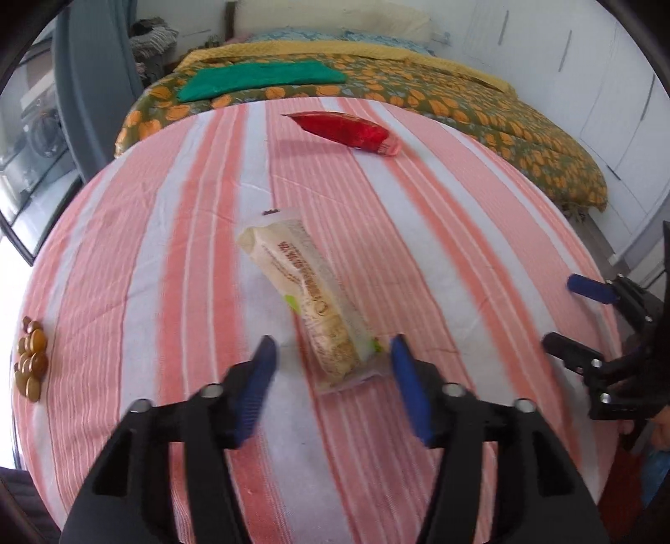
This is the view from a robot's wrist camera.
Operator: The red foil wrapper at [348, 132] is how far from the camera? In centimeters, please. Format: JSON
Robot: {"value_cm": 23.1}
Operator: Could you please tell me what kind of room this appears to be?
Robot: A bedroom
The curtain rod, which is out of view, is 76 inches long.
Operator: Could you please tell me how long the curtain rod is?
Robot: 76 inches
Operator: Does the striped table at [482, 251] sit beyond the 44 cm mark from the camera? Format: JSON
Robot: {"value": false}
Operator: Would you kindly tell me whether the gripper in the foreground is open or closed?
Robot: The gripper's jaws are open.
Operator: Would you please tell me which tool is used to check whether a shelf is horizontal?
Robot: A spirit level
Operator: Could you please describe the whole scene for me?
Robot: A round surface with a striped covering holds a pale snack packet near the centre, a red packet farther back and a small cluster of shiny brown pieces at the left edge. Behind it is a bed with a patterned cover, next to white cupboards. Black gripper jaws with blue pads reach in from the bottom, and a similar device is visible on the right.
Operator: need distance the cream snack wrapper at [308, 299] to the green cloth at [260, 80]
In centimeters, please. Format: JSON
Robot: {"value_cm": 51.0}
